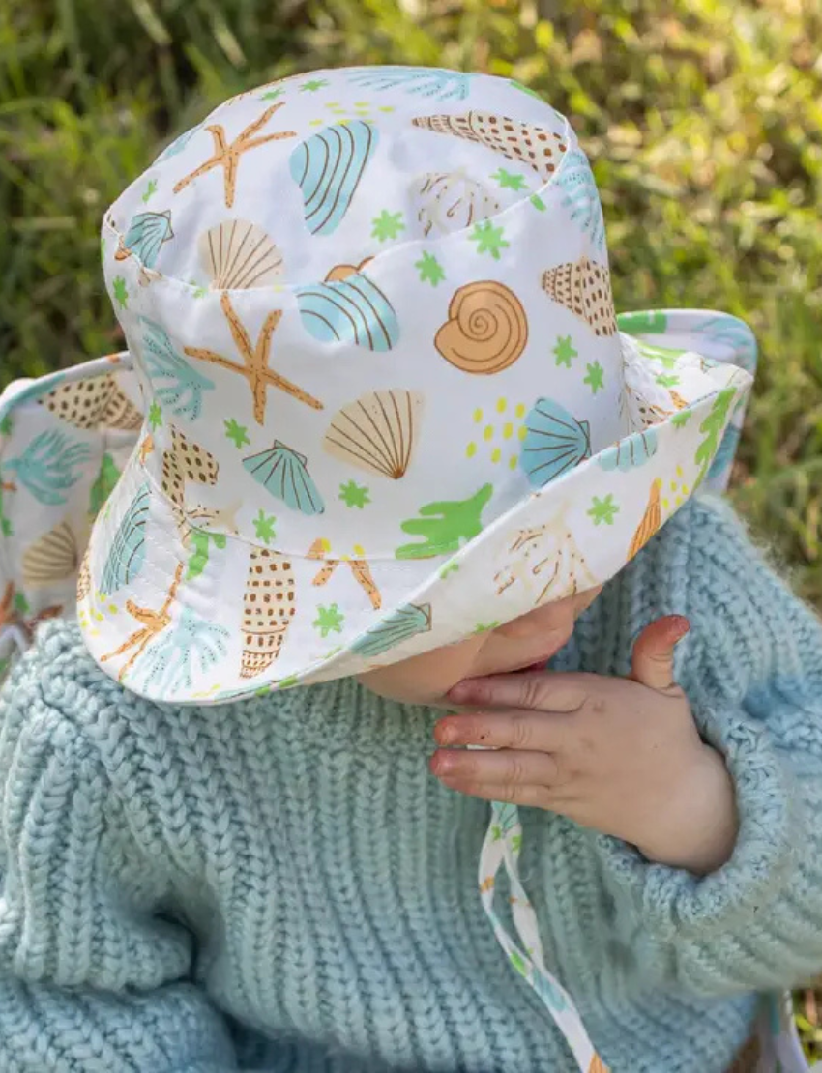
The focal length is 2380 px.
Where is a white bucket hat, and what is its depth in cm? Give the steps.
Location: (374, 384)
Endpoints: (149, 695), (563, 121)
Size in the image = sqrt((563 - 149)^2 + (695 - 121)^2) = 708 px
Physical size: about 22.0 cm
Distance = focal length * physical size / size in the image = 2380 * 22.0 / 708 = 74.0 cm
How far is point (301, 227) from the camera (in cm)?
72.4
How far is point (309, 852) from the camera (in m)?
0.890
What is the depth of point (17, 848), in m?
0.855
